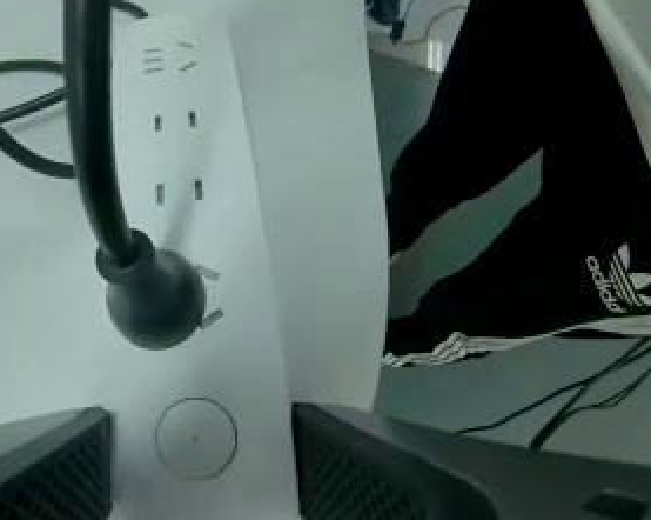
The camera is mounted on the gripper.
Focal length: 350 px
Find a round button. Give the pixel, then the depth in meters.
(196, 436), 0.09 metres
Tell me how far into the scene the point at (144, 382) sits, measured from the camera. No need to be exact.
Roughly 0.09 metres
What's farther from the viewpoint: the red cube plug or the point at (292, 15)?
No red cube plug in view
